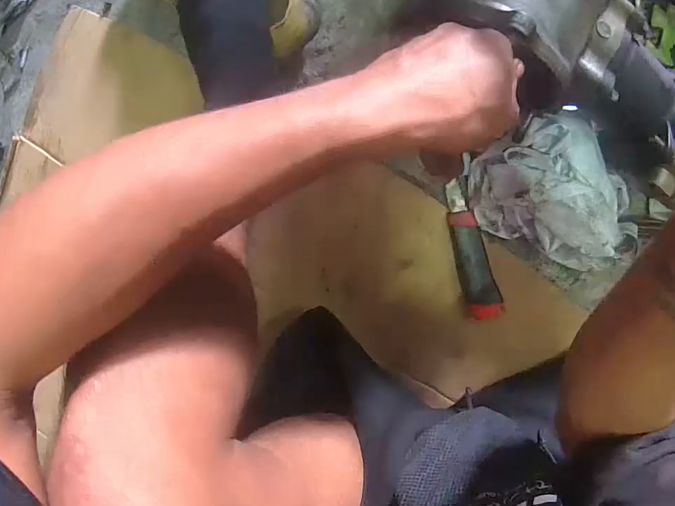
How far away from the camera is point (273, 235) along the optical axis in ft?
1.564

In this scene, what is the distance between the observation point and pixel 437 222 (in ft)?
1.512

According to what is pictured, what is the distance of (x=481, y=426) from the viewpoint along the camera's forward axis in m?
0.375

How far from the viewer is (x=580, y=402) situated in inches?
9.29

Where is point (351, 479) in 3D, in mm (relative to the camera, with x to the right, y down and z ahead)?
(6, 162, 279)

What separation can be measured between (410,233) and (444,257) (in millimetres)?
47

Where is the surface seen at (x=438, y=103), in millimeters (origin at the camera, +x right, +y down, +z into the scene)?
(45, -72, 192)

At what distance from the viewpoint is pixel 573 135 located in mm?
381

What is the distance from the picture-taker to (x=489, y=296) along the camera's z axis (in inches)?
18.11

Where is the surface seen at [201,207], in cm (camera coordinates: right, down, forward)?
(-5.1, -1.8, 15.4)

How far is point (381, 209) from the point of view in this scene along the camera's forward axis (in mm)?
467

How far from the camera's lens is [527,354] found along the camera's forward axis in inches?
18.78

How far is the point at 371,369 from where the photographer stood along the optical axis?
437 mm
